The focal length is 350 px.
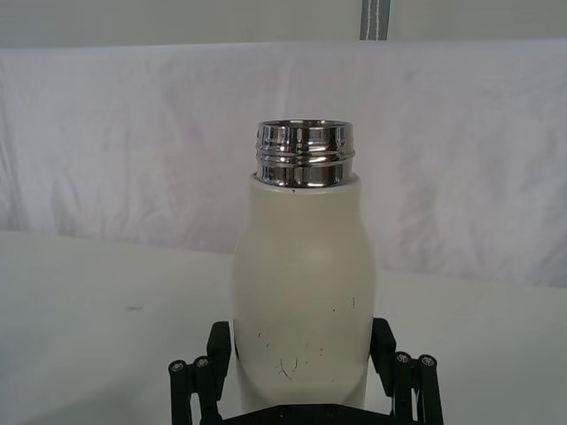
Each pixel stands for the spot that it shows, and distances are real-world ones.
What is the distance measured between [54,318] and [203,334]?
0.17 metres

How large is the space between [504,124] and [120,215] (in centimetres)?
63.7

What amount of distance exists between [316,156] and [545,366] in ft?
1.12

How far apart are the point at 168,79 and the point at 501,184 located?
0.52 meters

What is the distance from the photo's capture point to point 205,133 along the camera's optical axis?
551 millimetres

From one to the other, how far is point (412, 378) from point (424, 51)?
0.45 meters

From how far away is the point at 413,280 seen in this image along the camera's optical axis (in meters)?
0.47

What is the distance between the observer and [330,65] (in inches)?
19.06

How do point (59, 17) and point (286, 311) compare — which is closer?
point (286, 311)

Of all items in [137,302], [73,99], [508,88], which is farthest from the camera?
[73,99]

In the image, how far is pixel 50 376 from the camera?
30.6 cm

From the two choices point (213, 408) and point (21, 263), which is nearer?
point (213, 408)

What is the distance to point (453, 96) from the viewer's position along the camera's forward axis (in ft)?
1.54

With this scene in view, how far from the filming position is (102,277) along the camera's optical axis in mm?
470

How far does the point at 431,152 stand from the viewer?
19.55 inches

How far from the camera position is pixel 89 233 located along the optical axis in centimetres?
66.6

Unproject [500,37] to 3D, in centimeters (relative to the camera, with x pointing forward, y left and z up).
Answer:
(62.8, -38.8, 32.8)

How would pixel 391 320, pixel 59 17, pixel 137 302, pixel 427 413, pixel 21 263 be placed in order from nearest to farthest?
pixel 427 413
pixel 391 320
pixel 137 302
pixel 21 263
pixel 59 17

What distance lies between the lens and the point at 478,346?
0.35 m

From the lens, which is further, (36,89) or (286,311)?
(36,89)

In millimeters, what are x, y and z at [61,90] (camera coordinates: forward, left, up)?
(586, 381, 216)

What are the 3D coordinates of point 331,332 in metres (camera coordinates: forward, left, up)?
(0.140, -0.018, -0.046)

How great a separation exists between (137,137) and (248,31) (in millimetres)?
345
